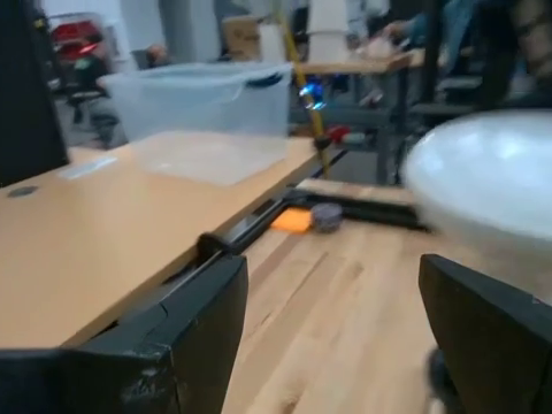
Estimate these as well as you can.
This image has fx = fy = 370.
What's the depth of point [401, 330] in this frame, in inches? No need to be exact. Roughly 19 inches from the viewpoint.
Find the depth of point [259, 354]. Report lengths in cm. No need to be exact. Roughly 47 centimeters from the viewpoint.
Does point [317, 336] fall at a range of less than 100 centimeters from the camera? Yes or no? yes
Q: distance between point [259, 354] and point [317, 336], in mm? The distance is about 81 millimeters.
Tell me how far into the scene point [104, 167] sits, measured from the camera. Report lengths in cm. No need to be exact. Somewhere near 122 centimeters.
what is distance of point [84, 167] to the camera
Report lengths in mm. Depth: 1235 millimeters.
